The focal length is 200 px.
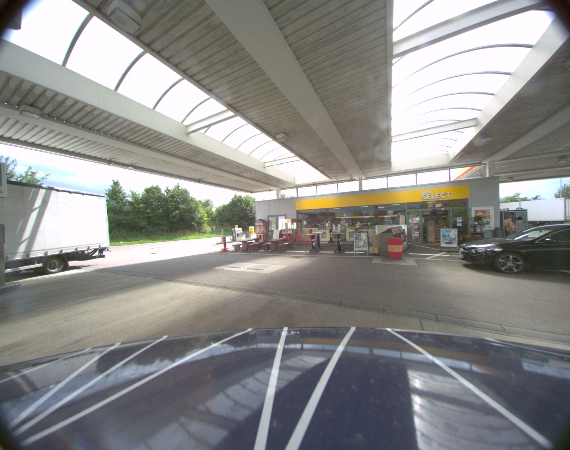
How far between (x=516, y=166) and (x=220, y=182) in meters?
19.9

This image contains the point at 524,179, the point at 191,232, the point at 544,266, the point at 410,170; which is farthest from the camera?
the point at 191,232

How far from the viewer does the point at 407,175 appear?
1380 cm

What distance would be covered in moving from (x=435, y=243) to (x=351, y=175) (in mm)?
7977

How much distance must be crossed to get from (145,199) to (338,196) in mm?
27652

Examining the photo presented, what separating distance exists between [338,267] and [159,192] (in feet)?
105

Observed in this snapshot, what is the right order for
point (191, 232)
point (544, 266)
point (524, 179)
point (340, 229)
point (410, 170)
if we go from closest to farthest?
1. point (544, 266)
2. point (410, 170)
3. point (340, 229)
4. point (524, 179)
5. point (191, 232)

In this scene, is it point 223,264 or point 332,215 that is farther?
point 332,215

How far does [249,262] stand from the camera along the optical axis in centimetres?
1017

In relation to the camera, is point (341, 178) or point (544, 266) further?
point (341, 178)

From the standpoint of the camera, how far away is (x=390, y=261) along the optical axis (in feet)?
28.8

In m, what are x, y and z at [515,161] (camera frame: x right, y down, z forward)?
(13.02, -3.72, 11.34)

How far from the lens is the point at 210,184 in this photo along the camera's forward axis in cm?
1547

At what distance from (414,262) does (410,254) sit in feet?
7.60

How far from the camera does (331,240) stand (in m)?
15.5

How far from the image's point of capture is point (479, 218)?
455 inches

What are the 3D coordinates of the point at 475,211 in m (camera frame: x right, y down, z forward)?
(11.18, -0.96, 11.82)

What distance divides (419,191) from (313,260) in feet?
29.2

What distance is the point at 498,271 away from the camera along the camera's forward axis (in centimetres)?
606

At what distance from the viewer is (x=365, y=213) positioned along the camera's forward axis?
22.6 m

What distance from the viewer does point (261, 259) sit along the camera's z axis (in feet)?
36.4

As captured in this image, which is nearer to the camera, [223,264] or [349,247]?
[223,264]

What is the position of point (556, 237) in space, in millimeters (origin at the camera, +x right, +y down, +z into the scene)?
(7659, 299, 5666)
